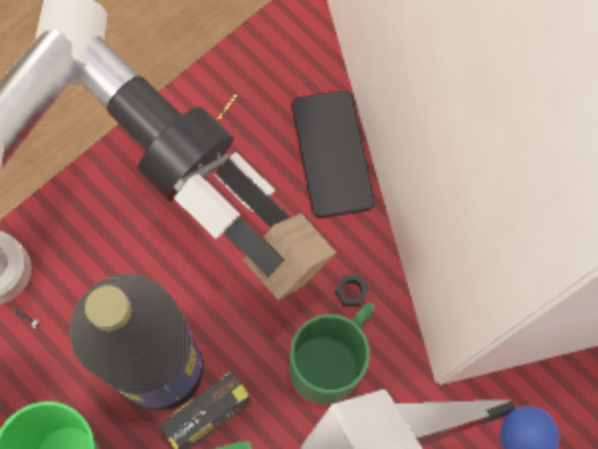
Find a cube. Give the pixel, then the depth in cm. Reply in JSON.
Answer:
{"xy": [296, 256], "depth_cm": 72.9}

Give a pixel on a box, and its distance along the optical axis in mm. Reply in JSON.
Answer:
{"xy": [204, 412], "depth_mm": 822}

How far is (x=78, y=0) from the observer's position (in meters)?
0.758

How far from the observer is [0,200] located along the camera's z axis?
5.378 feet

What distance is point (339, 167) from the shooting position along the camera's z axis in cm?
97.2

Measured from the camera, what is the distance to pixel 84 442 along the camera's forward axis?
87.6 cm

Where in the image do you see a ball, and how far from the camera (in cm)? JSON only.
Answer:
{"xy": [529, 436], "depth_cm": 60.3}

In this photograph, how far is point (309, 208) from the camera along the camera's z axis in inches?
37.98

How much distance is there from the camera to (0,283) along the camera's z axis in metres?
0.894

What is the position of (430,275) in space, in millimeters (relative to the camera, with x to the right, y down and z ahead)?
(129, 50, 824)

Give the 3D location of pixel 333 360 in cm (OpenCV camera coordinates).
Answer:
(3.7, 14.7, 90.8)

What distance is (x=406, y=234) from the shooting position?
0.889 meters

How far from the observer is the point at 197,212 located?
731 millimetres
